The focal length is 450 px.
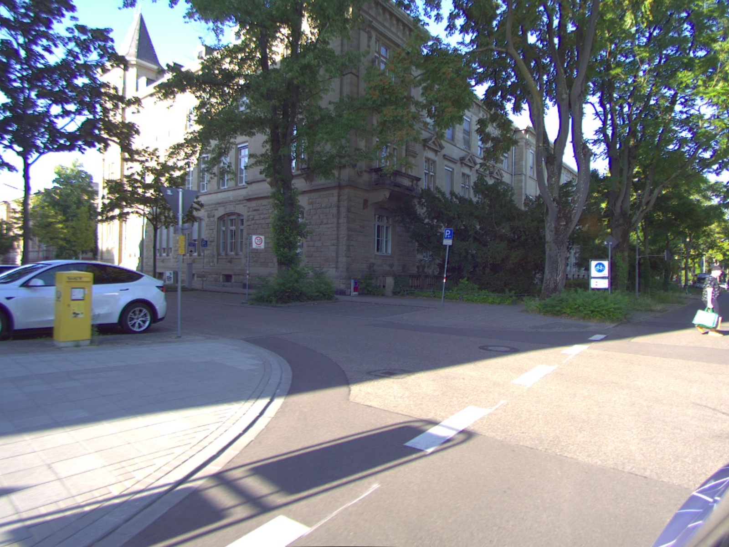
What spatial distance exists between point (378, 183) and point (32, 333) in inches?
751

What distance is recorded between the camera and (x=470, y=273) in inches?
901

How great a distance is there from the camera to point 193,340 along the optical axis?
924 centimetres

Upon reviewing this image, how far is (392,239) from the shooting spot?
94.2ft

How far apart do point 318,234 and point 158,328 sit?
50.6 feet

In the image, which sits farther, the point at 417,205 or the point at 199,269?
the point at 199,269

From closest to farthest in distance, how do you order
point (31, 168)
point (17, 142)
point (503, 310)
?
point (17, 142) < point (31, 168) < point (503, 310)

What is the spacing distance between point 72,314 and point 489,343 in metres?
8.07

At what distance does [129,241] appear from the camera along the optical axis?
4248 centimetres

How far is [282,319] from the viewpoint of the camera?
13.7 metres

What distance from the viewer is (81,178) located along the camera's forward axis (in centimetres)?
5928

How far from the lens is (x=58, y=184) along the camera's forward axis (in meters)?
57.4

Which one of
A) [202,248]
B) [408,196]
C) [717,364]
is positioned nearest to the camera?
[717,364]

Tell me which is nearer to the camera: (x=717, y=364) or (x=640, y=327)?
(x=717, y=364)

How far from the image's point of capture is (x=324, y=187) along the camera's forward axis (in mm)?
25649

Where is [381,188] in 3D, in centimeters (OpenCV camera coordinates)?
(93, -467, 2566)

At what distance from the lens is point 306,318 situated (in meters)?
13.9

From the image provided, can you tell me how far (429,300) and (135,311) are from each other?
13762 millimetres

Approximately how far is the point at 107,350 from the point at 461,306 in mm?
14108

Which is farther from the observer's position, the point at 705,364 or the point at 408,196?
the point at 408,196

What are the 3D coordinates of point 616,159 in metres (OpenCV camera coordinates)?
(14.20, -6.21, 26.18)

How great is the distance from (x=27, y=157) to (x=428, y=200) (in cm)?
1742

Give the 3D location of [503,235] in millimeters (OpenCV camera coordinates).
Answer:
(6909, -1836, 22874)
